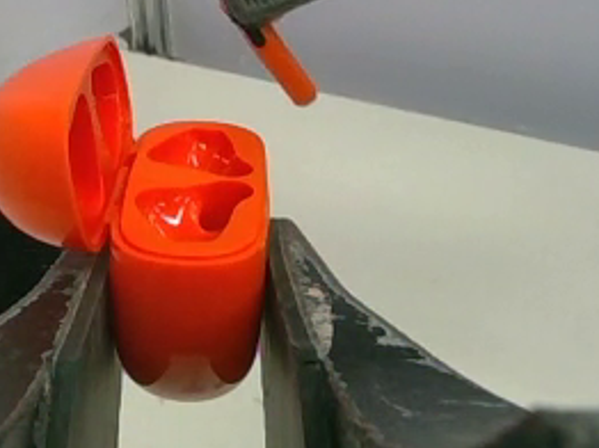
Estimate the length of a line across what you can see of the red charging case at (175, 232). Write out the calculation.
Physical size ≈ 4.7 cm
Edges: (41, 60), (257, 337)
Size in the image = √((257 - 41)² + (337 - 60)²) = 351 px
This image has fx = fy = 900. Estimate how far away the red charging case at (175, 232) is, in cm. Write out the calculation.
Depth = focal length × physical size / size in the image = 900 × 4.7 / 351 = 12.1 cm
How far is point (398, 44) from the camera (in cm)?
85.6
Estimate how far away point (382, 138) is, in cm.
75.4
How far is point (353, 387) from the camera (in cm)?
8.1
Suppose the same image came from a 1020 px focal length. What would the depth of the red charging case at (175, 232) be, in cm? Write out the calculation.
Depth = focal length × physical size / size in the image = 1020 × 4.7 / 351 = 13.7 cm
